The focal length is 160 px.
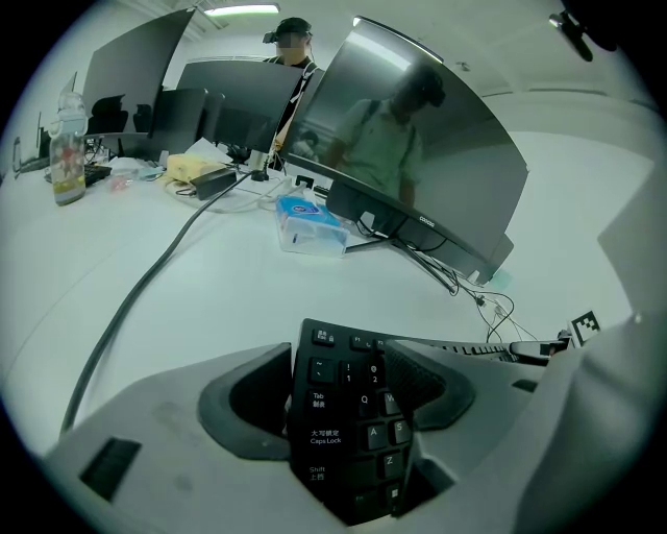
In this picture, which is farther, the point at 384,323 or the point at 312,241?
the point at 312,241

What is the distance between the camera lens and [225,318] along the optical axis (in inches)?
4.24

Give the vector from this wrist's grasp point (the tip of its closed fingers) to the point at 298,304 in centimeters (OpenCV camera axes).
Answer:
(-4.5, -1.4, 4.2)

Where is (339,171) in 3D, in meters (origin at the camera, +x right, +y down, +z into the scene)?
(0.005, -0.161, 0.248)

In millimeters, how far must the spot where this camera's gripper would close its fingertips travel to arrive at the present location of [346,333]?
10

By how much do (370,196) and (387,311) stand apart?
20.4 cm

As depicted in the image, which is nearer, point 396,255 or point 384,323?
point 384,323

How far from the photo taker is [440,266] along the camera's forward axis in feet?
1.610

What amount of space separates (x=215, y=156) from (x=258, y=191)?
153 millimetres

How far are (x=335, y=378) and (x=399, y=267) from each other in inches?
10.82

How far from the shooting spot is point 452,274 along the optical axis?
0.489 metres

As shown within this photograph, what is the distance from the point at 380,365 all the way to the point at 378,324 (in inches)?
2.61

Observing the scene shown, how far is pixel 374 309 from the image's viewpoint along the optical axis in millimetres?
192

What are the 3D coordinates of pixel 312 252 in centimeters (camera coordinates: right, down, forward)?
(-3.5, -1.7, 22.7)

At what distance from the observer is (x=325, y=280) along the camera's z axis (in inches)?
7.83

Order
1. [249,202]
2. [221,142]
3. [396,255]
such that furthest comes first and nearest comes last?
1. [221,142]
2. [396,255]
3. [249,202]

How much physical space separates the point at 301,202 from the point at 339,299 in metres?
0.160

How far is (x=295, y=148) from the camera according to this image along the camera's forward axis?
8.76 inches

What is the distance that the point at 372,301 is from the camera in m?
0.201

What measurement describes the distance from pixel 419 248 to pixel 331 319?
0.442 m

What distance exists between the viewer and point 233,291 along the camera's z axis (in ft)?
0.427

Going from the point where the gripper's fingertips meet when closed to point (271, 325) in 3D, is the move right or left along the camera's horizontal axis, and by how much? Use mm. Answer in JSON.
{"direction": "left", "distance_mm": 62}

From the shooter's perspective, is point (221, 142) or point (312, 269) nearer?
point (312, 269)

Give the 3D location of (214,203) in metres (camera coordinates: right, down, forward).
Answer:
(-0.223, -0.112, 0.235)

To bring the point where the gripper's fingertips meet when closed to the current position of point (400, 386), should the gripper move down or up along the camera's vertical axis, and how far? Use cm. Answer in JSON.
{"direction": "down", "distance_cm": 2.7}

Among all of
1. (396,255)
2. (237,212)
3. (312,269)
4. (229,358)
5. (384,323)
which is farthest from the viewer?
(396,255)

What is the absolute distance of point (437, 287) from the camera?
33.2cm
